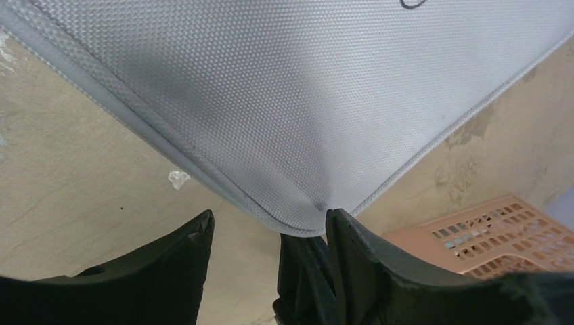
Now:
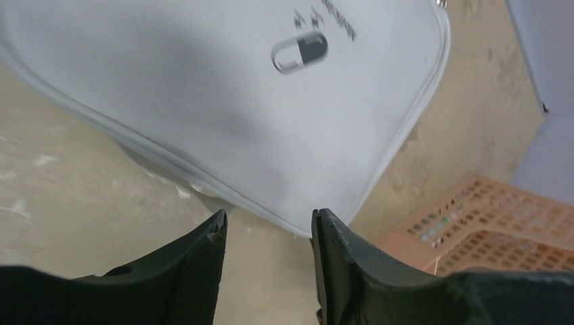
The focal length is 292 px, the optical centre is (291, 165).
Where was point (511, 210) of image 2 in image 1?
[550, 245]
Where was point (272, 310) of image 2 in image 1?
[268, 273]
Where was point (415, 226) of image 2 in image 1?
[441, 230]
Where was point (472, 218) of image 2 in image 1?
[505, 240]
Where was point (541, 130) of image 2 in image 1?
out of view
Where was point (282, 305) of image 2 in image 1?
hidden
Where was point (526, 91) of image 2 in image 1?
out of view
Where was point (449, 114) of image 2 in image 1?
[524, 120]
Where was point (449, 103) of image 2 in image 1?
[530, 107]
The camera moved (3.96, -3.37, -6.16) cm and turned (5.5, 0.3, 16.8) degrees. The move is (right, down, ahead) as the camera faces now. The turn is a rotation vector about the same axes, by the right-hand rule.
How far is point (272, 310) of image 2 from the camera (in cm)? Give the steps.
Same point in image 1: (268, 273)
Lens distortion: small
Without the rotation = (268, 273) rotated by (-5.5, -0.3, -16.8) degrees = (303, 308)
Parallax in x = 303 − 272 = 31 px
Pixels from centre = 303 − 291 = 12 px
Depth = (focal length × move right − pixels from centre × move ahead) / parallax = (292 × 3.96 − 12 × (-6.16)) / 31 = (1156.32 − (-73.92)) / 31 = 1230.24 / 31 = 39.7 cm
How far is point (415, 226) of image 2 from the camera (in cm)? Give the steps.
Same point in image 1: (441, 230)
Lens distortion: small
Without the rotation = (441, 230) rotated by (-5.5, -0.3, -16.8) degrees = (459, 212)
Parallax in x = 459 − 415 = 44 px
Pixels from centre = 459 − 291 = 168 px
Depth = (focal length × move right − pixels from centre × move ahead) / parallax = (292 × 3.96 − 168 × (-6.16)) / 44 = (1156.32 − (-1034.88)) / 44 = 2191.2 / 44 = 49.8 cm
